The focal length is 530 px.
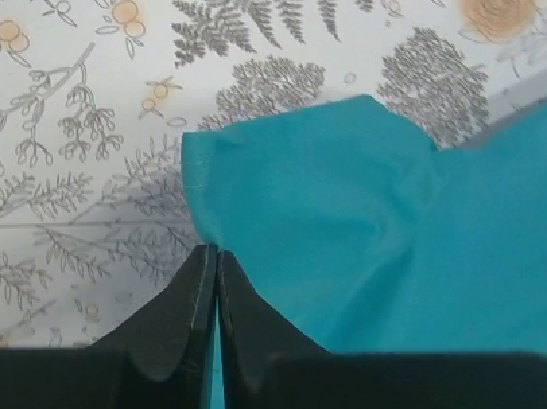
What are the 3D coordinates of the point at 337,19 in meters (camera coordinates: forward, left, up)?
(0.272, -0.032, 0.095)

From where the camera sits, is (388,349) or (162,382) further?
(388,349)

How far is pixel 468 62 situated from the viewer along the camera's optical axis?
28.4cm

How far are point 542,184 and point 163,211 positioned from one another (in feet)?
0.631

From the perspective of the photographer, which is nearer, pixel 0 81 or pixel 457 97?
pixel 0 81

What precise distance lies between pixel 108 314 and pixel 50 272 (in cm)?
3.4

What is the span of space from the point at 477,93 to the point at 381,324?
0.130 meters

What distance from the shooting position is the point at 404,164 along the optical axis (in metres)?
0.256

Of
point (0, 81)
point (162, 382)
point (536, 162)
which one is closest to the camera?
point (162, 382)

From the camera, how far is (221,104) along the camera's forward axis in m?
0.261

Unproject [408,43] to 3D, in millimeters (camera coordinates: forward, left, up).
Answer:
(279, -69, 83)

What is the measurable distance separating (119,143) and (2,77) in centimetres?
6.5

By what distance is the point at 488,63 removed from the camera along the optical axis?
286 millimetres

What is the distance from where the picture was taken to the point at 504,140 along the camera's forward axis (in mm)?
280

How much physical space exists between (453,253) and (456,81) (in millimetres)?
89

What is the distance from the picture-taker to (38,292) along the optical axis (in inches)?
9.62

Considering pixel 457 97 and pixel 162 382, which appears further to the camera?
pixel 457 97

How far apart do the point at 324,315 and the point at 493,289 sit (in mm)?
92

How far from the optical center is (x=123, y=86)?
25.3 centimetres

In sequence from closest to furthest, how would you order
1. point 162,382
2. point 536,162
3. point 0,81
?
point 162,382, point 0,81, point 536,162

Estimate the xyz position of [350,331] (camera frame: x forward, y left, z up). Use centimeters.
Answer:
(25.6, -3.6, -6.0)

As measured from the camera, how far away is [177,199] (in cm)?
25.7

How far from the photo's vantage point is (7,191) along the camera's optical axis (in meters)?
0.242
